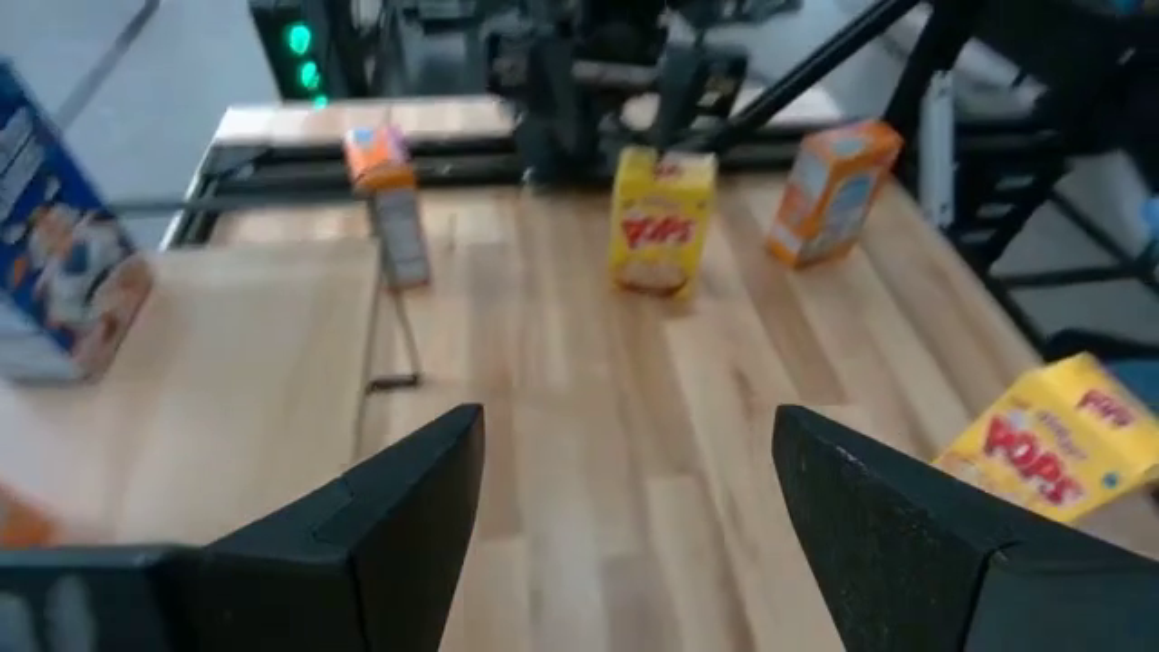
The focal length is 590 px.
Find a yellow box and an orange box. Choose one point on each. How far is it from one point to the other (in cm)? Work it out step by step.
Yellow box: pixel (1056, 451), depth ≈ 33.0 cm
Orange box: pixel (381, 169), depth ≈ 43.5 cm
Difference across the image ≈ 46.0 cm
Depth difference = 43.5 - 33.0 = 10.5 cm
Straight-line distance = √(difference across the image² + depth difference²) = √(46.0² + 10.5²) = 47.2 cm
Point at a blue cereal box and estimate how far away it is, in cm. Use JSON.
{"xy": [75, 270], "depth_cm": 26.2}
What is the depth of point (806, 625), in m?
0.356
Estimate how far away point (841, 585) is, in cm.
8.4
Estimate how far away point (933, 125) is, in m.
0.609
